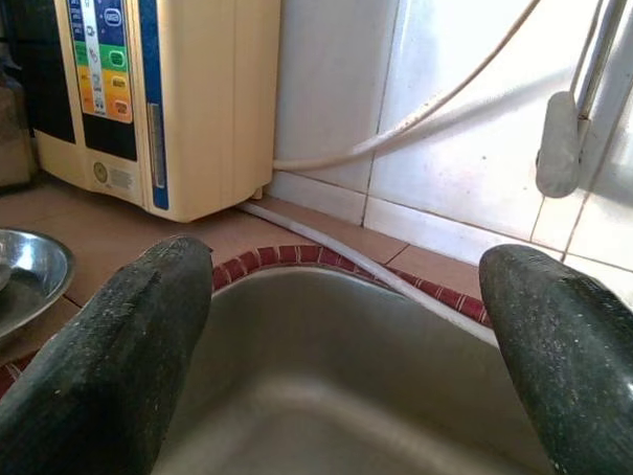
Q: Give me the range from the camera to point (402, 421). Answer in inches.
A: 14.7 inches.
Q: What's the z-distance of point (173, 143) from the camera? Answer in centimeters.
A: 33.5 centimeters.
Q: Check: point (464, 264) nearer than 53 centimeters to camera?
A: Yes.
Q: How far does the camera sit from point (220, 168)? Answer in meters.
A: 0.383 meters.
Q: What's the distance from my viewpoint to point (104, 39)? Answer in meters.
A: 0.331 meters.
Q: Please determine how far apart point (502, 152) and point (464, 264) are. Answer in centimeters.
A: 10.9 centimeters.
